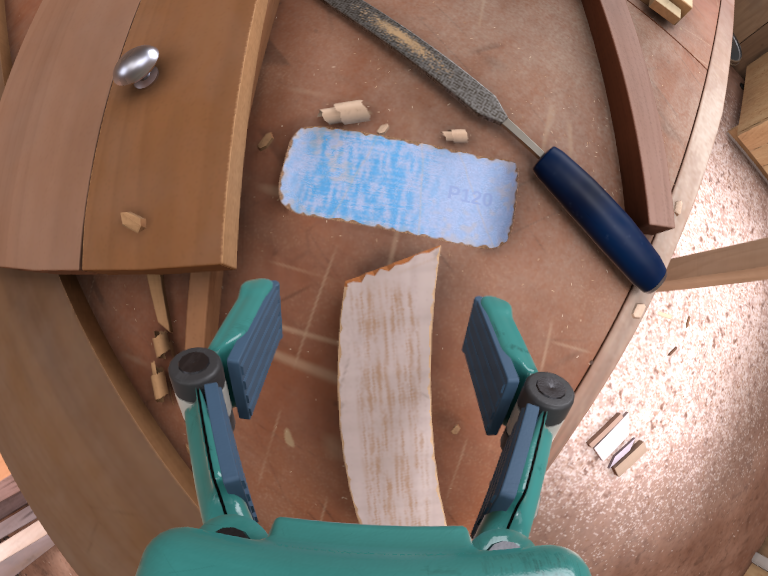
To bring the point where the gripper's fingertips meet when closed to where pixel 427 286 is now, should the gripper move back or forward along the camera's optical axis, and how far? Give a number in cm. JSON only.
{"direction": "forward", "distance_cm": 6.9}

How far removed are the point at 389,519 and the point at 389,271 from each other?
0.136 m

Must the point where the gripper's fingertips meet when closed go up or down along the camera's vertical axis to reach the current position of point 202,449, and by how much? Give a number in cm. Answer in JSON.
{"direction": "down", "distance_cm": 2.2}

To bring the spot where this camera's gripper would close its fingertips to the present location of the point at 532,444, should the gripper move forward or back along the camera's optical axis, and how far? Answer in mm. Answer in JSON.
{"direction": "back", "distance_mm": 53}

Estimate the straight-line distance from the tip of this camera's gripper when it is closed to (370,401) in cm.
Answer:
7.6

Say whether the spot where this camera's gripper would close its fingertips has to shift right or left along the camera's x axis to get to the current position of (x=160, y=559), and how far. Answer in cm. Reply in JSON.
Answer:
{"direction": "left", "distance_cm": 2.8}

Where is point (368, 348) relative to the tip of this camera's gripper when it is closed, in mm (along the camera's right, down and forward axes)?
(-5, 16, 66)

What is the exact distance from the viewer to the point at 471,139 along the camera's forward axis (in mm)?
248

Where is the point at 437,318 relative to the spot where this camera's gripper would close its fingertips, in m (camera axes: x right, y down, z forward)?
(0.036, 0.003, 0.103)

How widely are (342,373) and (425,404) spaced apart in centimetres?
4.6

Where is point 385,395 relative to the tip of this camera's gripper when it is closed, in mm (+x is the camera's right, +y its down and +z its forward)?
(4, 40, 64)

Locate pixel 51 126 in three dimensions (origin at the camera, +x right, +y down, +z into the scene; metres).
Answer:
(-0.230, -0.112, 0.192)

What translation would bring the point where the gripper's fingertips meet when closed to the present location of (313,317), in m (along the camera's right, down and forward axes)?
(-0.039, 0.003, 0.100)

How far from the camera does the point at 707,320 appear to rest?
1159 mm

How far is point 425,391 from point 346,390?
0.133 ft

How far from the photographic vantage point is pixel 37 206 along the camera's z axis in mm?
188

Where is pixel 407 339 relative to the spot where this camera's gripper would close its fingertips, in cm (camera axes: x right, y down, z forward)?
(1.5, 1.1, 6.6)

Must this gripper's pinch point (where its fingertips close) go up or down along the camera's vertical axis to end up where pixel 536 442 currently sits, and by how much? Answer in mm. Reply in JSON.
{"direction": "down", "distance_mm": 21}

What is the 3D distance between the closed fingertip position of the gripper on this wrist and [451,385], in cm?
11.8

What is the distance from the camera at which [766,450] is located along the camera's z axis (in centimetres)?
113.4
